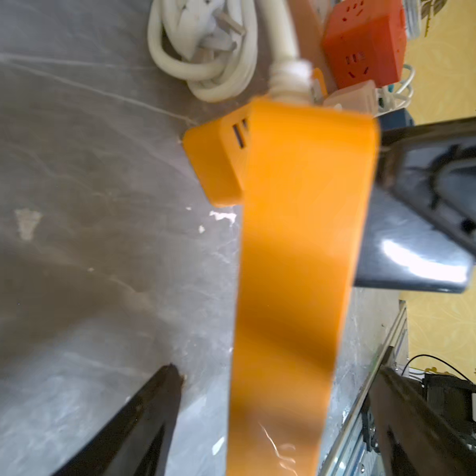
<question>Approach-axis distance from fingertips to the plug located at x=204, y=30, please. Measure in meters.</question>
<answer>around 0.084 meters</answer>
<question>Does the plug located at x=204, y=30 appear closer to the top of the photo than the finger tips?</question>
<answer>yes</answer>
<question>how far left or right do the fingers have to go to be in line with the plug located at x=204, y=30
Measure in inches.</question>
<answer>left by 1.2 inches</answer>
